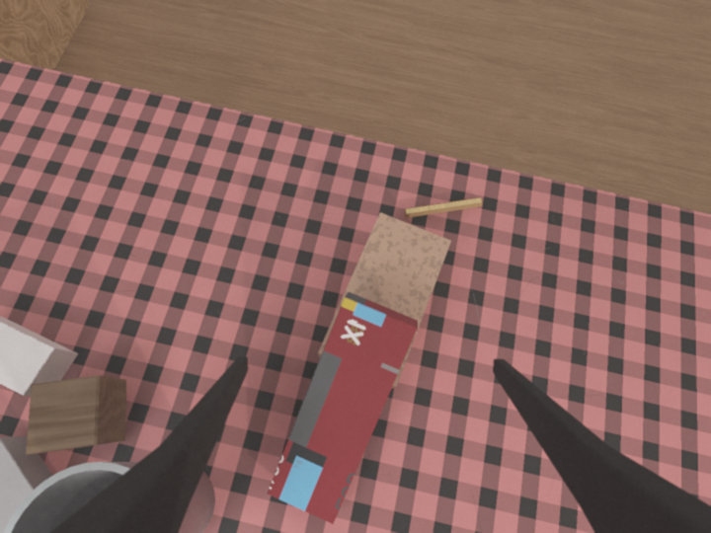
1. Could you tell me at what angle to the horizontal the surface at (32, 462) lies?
90°
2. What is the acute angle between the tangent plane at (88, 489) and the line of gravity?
6°
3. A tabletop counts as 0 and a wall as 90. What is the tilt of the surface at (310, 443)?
28°
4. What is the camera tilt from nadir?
18°
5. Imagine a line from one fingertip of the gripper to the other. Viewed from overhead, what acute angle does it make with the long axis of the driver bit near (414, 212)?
11°
